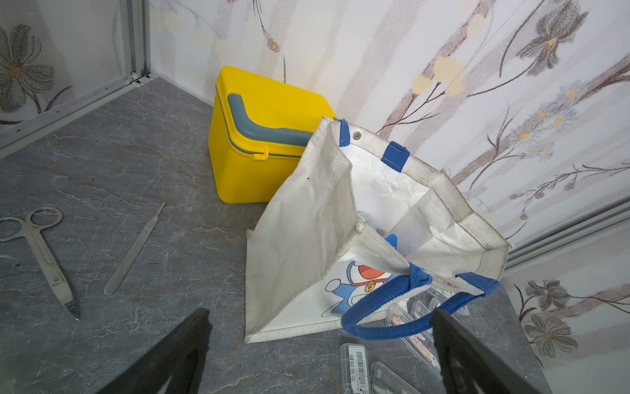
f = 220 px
[request] From the camera, how far is the canvas bag located at (306,221)? Measure in centimetres.
[reply] 25.0
[request] is the scalpel located at (134,249) further away than 64 cm from cam
[reply] No
[request] What's the range from the camera to the yellow plastic box located at (262,120)? Measure in centimetres.
[reply] 29.9
[request] What's the depth to the surface at (276,166)? Measure in centimetres.
[reply] 32.9
[request] Camera-to-surface at (487,227) range? Measure in centimetres.
[reply] 30.6
[request] From the camera's point of view, is the surface at (510,373) or the surface at (269,95) farther away?
[reply] surface at (269,95)
